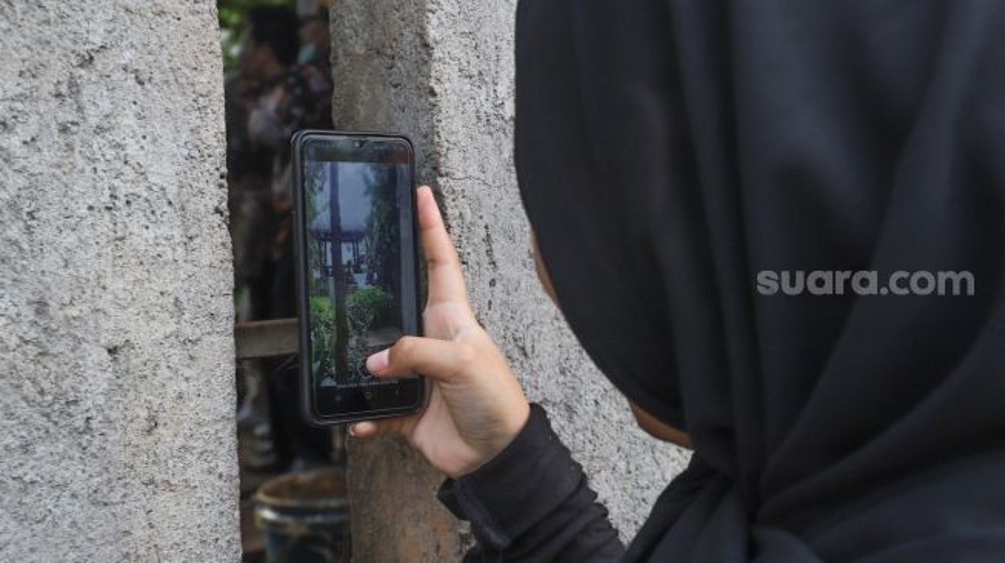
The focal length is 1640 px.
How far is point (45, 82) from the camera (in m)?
0.82
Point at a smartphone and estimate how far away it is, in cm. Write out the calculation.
Pixel: (354, 269)
Edge pixels: (354, 134), (354, 417)
Apparent span = 417 - 134 = 283 px
Physical span ~ 16.0 cm
Distance = focal length * physical span / apparent span = 1640 * 16.0 / 283 = 92.7 cm
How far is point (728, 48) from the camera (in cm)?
68.9
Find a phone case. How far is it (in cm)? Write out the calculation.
Pixel: (303, 280)
Edge pixels: (337, 133), (347, 422)
Apparent span = sqrt((347 - 337)**2 + (422 - 133)**2) = 289 px
Physical span ~ 16.0 cm
Distance = focal length * physical span / apparent span = 1640 * 16.0 / 289 = 90.8 cm
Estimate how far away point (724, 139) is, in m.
0.69
